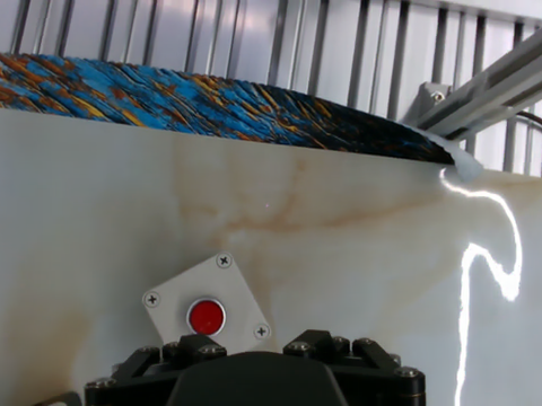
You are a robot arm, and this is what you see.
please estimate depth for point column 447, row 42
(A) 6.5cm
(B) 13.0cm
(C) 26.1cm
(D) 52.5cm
D

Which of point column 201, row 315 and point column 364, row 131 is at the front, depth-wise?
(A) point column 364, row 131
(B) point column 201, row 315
B

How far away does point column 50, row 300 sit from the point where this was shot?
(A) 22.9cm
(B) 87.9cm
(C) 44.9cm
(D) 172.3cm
C

